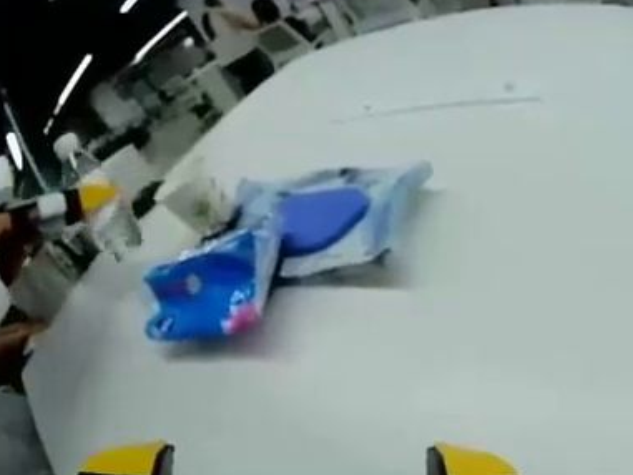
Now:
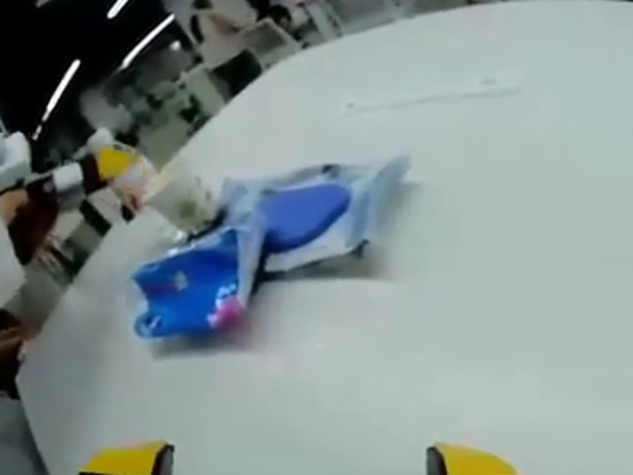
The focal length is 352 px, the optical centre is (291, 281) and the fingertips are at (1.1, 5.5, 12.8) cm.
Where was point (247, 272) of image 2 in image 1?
[263, 278]
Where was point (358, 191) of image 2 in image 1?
[378, 199]
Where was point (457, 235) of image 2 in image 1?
[479, 245]
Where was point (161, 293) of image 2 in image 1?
[174, 295]
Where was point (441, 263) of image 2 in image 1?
[462, 274]
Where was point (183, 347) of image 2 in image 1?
[195, 351]
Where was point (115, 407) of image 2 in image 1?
[124, 409]
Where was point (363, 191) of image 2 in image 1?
[383, 199]
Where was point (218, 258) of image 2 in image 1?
[233, 262]
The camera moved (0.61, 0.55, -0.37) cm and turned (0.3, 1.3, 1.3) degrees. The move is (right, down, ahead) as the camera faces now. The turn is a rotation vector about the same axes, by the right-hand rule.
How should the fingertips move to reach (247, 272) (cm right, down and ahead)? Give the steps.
In image 1: (263, 278)
Lens distortion: small
With the camera's turn undone = (263, 278) rotated by (-0.3, -1.3, -1.3) degrees = (255, 281)
Disparity in y = 281 - 272 = 9 px, too small to triangulate
Depth by eye: about 25.6 cm
Right of the camera = (x - centre x) * depth / focal length = (247 - 291) * 25.6 / 352 = -3.2 cm
Down from the camera = (y - centre y) * depth / focal length = (272 - 281) * 25.6 / 352 = -0.7 cm
From the fingertips = (right, down, depth) - fingertips = (-3.2, -0.7, 25.6) - (1.1, 5.5, 12.8) = (-4.3, -6.2, 12.8) cm
Between the fingers? no
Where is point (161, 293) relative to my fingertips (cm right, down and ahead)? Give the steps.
In image 1: (174, 295)
Lens distortion: small
With the camera's turn undone = (174, 295) rotated by (-0.3, -1.3, -1.3) degrees = (165, 300)
Disparity in y = 300 - 293 = 7 px, too small to triangulate
Depth by eye: about 30.4 cm
Right of the camera: about -11.7 cm
Down from the camera: about 1.0 cm
From the fingertips = (right, down, depth) - fingertips = (-11.7, 1.0, 30.4) - (1.1, 5.5, 12.8) = (-12.8, -4.5, 17.6) cm
Between the fingers? no
